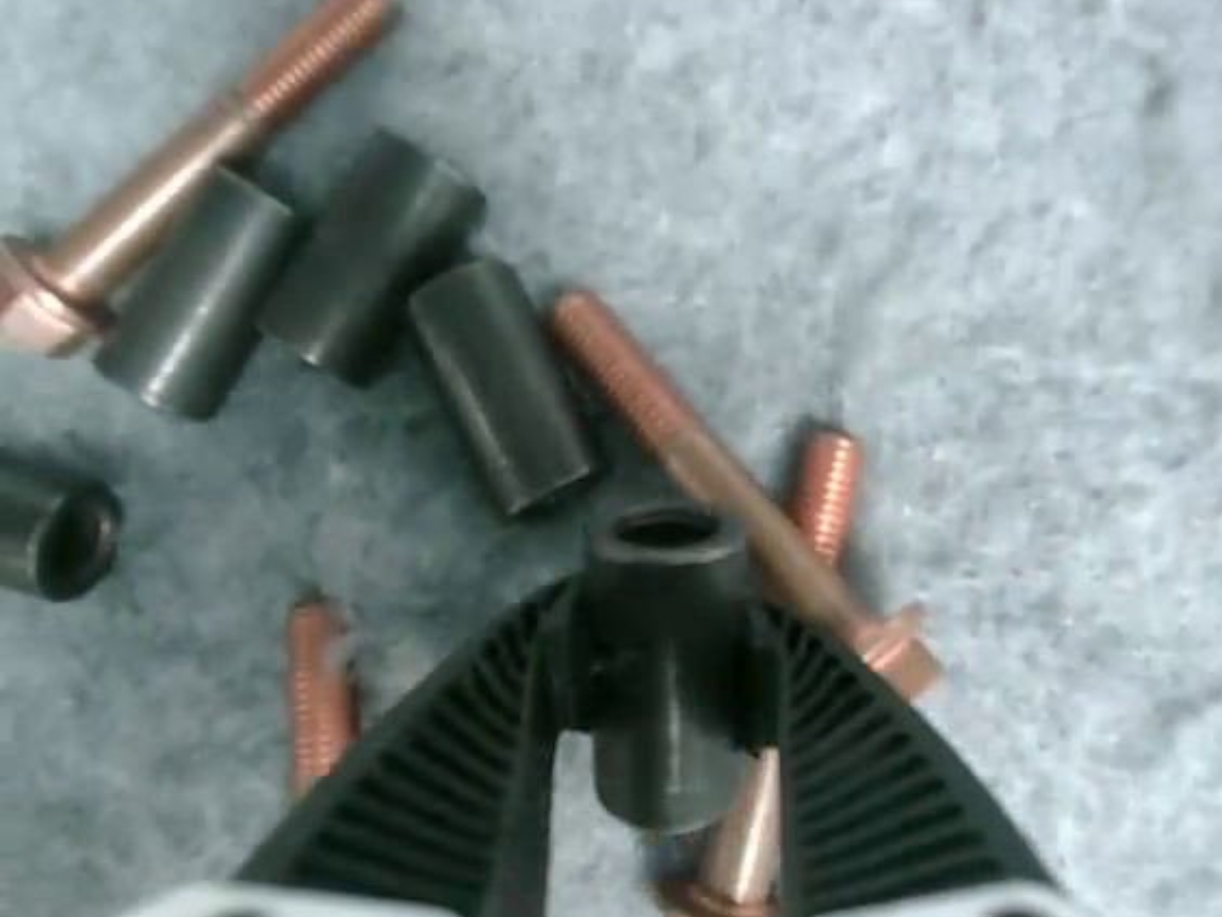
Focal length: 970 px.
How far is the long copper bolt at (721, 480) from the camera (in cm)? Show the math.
Physical span ≈ 7.3 cm
Endpoints: (555, 308), (922, 688)
Apparent span = √((922 − 555)² + (688 − 308)²) = 528 px
Depth = focal length × physical span ÷ apparent span = 970 × 7.3 ÷ 528 = 13.4 cm
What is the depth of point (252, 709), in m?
0.14
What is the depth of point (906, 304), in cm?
14.3
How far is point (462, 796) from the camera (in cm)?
8.8
